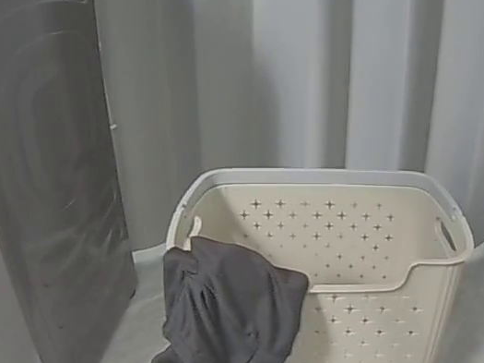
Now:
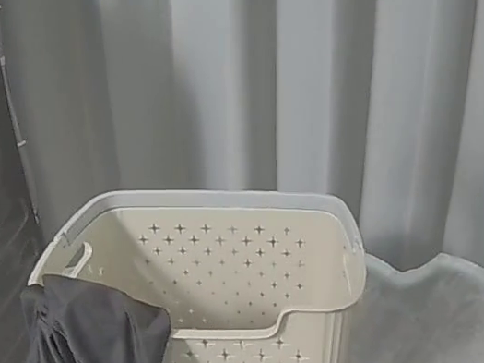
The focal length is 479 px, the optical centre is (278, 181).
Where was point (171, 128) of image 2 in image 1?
[248, 116]
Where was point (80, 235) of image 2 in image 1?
[193, 208]
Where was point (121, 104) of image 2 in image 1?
[206, 92]
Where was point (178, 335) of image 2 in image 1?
[312, 290]
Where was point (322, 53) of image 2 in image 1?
[396, 47]
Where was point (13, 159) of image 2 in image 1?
[106, 141]
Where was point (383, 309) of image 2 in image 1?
hidden
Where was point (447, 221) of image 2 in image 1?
out of view
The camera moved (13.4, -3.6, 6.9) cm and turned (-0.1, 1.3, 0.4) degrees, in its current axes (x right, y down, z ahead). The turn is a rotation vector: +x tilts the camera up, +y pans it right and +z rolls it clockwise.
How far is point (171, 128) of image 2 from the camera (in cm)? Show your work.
Same point in image 1: (248, 116)
Lens distortion: small
Without the rotation = (248, 116) rotated by (0.1, -1.3, -0.4) degrees = (237, 115)
Disparity in x = 237 - 171 = 66 px
Pixels from centre = 237 - 278 = -41 px
Depth = (focal length × move right - pixels from centre × move ahead) / disparity = (479 × 13.4 - (-41) × 6.9) / 66 = (6418.6 - (-282.9)) / 66 = 6701.5 / 66 = 101.5 cm
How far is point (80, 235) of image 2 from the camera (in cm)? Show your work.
Same point in image 1: (193, 208)
Lens distortion: too large to triangulate
Estimated depth ≈ 63.7 cm
